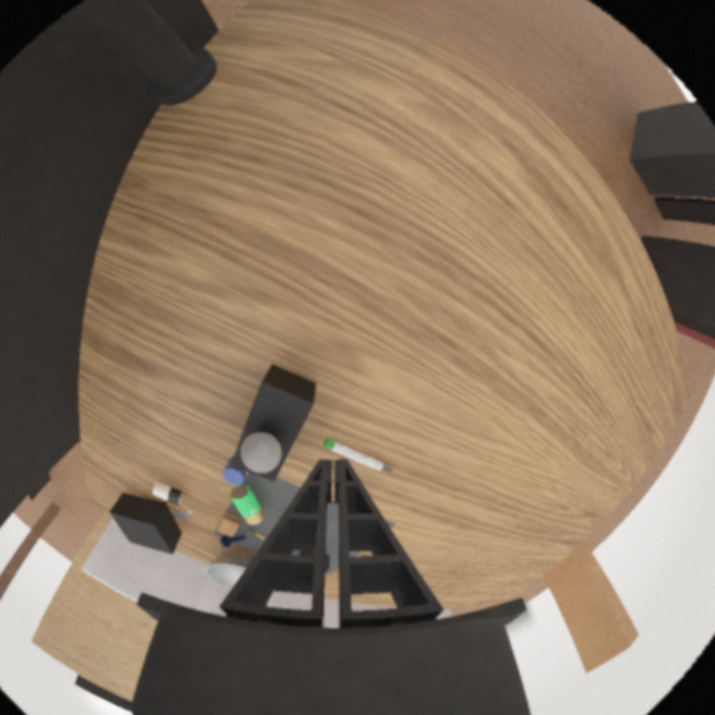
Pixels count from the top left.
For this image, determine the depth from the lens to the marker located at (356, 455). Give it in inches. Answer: About 14.1 in
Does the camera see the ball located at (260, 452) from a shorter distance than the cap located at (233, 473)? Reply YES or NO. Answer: YES
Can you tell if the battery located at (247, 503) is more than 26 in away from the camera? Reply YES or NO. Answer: NO
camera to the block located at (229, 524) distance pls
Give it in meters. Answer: About 0.386 m
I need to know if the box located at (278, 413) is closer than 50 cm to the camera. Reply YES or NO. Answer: YES
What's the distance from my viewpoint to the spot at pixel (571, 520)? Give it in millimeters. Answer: About 522 mm
